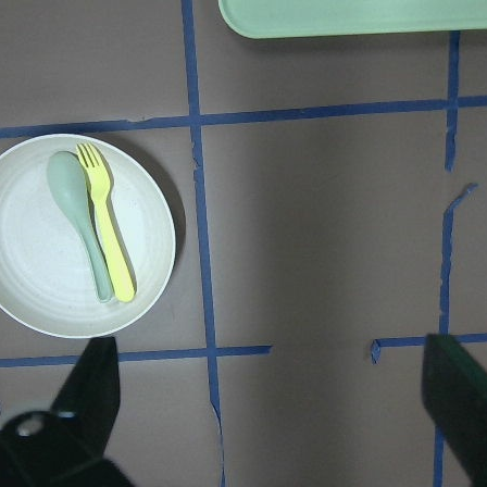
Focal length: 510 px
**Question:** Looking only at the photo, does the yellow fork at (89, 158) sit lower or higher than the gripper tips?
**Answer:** In the photo, the yellow fork at (89, 158) appears higher than the gripper tips.

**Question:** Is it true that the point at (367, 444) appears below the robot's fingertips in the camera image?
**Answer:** Yes.

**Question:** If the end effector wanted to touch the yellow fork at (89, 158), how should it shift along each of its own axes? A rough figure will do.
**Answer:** It's 15 cm left, 3 cm up and 33 cm forward in the gripper's frame.

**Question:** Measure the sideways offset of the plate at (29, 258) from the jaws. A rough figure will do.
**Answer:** Estimate: 22 cm left.

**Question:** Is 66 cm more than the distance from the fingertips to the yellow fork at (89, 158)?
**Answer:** yes

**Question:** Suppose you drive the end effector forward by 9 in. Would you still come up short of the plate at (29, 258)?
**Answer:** yes

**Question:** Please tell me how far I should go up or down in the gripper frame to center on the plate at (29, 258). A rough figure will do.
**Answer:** The up/down move of the end effector in its own frame that lines it up with the plate at (29, 258) is 7 cm down.

